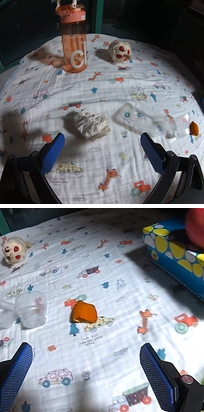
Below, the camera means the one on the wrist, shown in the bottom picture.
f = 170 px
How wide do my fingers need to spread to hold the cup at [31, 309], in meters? 0.06m
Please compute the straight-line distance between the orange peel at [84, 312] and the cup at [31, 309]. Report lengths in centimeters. 12cm
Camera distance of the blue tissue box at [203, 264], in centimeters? 20cm
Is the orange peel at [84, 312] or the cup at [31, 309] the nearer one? the orange peel
